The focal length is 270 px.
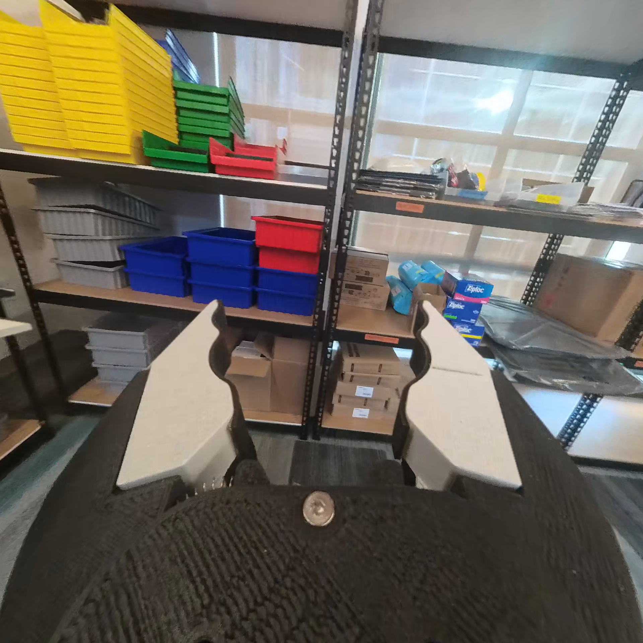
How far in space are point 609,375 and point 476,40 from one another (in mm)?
1483

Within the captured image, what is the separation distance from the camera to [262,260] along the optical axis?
1109mm

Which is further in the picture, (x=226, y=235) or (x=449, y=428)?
(x=226, y=235)

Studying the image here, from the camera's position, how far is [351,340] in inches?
45.45

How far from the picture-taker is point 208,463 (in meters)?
0.065

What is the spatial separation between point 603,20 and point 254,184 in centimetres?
137.6

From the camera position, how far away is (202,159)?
87.9 cm

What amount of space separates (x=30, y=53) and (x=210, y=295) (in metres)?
0.879

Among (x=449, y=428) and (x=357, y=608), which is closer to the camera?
(x=357, y=608)

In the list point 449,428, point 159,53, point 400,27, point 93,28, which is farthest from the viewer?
point 400,27

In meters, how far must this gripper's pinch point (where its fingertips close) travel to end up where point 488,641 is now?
0.132

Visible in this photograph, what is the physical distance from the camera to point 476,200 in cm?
99.4

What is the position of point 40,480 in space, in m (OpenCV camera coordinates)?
(-1.100, 0.623, 1.056)

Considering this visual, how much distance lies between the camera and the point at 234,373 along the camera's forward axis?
1.271 metres

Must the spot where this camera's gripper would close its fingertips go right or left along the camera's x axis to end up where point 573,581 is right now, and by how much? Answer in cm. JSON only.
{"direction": "right", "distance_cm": 4.2}

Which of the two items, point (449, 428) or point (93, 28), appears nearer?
point (449, 428)

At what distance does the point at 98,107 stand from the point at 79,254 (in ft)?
1.884

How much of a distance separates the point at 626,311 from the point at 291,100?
1829 millimetres

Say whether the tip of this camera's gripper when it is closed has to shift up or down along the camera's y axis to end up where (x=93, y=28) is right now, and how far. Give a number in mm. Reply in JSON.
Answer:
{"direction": "up", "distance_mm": 807}

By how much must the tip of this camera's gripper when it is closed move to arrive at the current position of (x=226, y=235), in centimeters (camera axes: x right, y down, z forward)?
(-49.1, -42.9, 124.3)

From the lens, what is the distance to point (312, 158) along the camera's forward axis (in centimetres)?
117.5

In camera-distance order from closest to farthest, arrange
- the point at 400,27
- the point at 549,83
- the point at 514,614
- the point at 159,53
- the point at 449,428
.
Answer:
1. the point at 514,614
2. the point at 449,428
3. the point at 159,53
4. the point at 400,27
5. the point at 549,83

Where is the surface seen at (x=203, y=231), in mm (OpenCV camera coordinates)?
(-523, -398, 1198)

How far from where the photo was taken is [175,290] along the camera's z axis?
120.0cm

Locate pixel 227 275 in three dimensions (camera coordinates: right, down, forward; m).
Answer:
(-0.393, -0.193, 1.123)

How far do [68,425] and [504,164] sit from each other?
265.8 centimetres

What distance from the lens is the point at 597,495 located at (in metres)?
1.267
